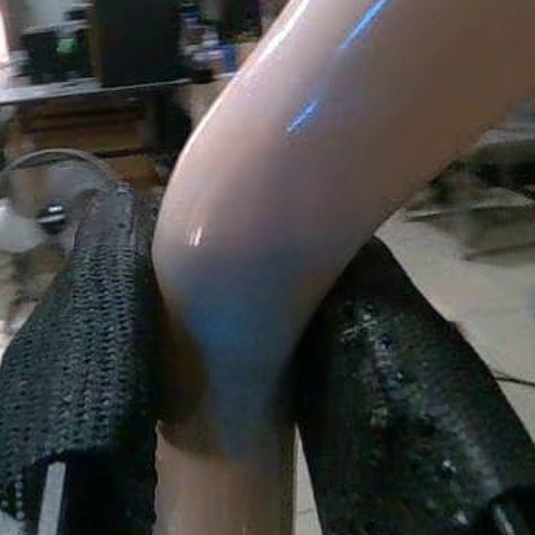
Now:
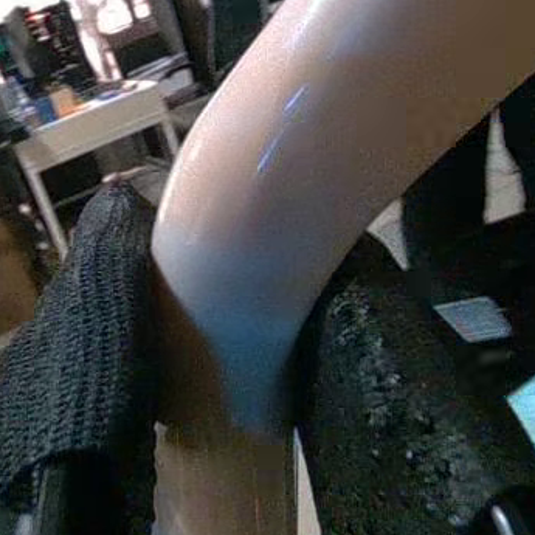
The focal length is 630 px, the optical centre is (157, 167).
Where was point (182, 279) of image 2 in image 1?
moved
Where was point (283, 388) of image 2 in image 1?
on the gripper
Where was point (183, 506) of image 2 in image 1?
moved
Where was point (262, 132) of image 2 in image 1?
moved
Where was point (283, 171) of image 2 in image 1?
moved
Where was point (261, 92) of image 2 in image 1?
moved
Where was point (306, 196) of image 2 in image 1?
moved
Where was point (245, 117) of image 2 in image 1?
moved
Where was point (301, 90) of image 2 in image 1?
moved
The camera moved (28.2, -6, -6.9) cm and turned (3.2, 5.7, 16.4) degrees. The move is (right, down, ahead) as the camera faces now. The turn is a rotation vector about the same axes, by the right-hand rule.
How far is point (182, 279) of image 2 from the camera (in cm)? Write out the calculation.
Match in image 1: it moved, so can't triangulate
Depth by eye: about 7.3 cm
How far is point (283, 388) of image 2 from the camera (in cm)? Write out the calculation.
Match in image 1: it moves with the camera, so can't triangulate
Depth by eye: about 7.5 cm
